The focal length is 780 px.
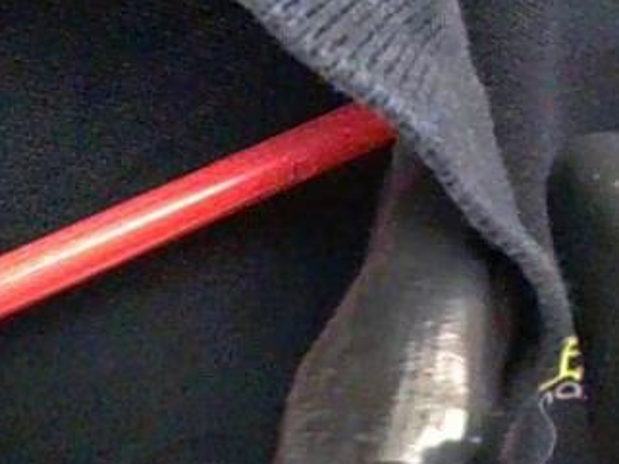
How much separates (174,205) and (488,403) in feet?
0.248

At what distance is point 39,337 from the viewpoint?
0.138 m

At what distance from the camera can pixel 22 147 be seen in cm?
12.3

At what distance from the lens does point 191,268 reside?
13.5 cm

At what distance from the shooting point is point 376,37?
69 millimetres

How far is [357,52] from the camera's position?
0.219ft

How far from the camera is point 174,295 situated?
0.137 meters

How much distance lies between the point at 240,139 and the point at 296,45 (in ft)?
0.201

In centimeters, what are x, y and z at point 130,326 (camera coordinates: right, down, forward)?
(-3.0, 1.6, 13.9)

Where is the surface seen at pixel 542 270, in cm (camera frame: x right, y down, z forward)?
(2.1, 0.3, 6.8)

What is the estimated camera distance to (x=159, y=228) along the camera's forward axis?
0.405 feet

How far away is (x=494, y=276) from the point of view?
2.56 inches

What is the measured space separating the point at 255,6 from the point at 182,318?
0.082 meters

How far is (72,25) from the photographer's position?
11.6cm

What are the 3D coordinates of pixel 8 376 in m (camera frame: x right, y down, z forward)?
(-0.050, 0.025, 0.141)

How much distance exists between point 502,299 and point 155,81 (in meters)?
0.074
